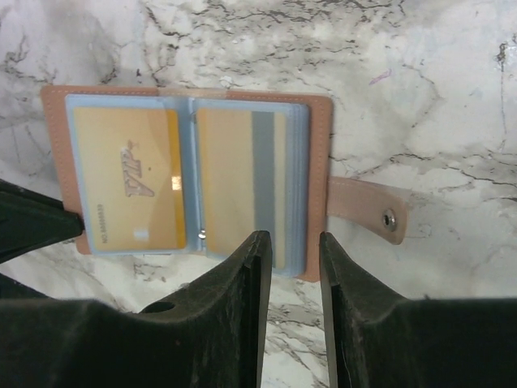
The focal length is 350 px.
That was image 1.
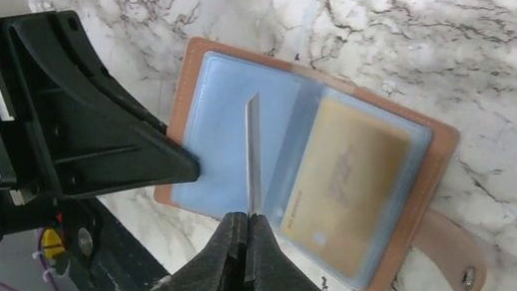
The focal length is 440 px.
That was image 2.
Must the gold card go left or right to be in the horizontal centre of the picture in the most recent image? left
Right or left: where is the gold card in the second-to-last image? left
